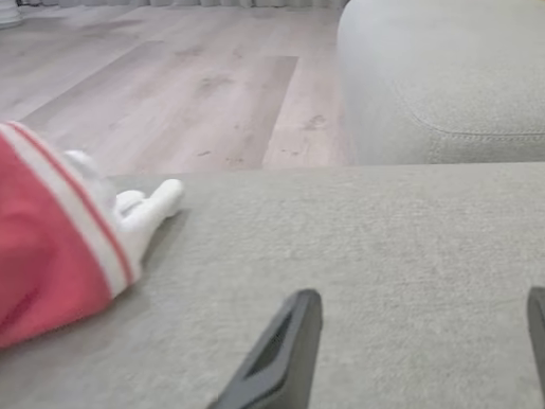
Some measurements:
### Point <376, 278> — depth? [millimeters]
Roughly 228 mm

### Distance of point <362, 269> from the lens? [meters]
Roughly 0.236 m

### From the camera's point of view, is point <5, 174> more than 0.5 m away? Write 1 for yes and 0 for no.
0

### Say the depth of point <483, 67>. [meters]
Roughly 0.639 m

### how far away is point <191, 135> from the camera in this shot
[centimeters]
Roughly 155.5 cm

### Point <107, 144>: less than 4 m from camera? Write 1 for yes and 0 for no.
1

